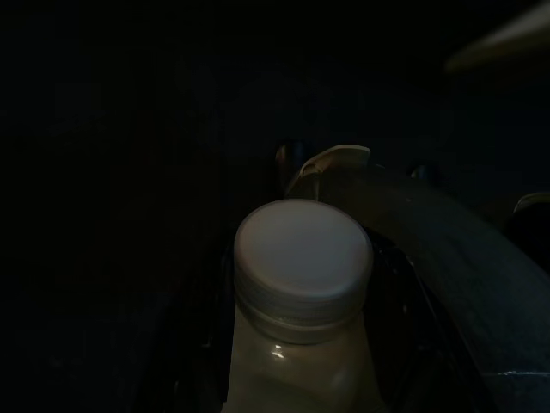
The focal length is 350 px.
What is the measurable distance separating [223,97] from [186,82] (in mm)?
57

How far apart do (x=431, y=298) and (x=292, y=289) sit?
1.18 inches

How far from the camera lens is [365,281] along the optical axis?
0.09m

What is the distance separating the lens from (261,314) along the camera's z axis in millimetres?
84

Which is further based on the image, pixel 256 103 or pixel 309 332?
pixel 256 103

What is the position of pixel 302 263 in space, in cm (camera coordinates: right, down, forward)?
(0.6, 1.4, 8.4)

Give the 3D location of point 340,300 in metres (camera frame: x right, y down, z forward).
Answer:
(0.015, 0.022, 0.081)

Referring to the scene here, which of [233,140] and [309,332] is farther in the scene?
[233,140]

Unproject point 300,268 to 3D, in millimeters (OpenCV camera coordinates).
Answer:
(5, 15, 83)

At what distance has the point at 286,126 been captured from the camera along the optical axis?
553 mm

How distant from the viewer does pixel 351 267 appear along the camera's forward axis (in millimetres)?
85

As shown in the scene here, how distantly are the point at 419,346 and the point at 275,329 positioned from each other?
3.3 centimetres

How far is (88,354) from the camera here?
1.659 feet

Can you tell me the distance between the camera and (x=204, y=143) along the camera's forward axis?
523mm

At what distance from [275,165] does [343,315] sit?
47.4 centimetres

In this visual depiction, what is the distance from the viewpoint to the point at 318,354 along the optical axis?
90 mm

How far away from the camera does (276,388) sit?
0.09 metres

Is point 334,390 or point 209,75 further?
point 209,75

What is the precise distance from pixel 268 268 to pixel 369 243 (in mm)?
28

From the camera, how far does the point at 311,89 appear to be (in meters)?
0.55

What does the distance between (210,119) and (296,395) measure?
0.47m
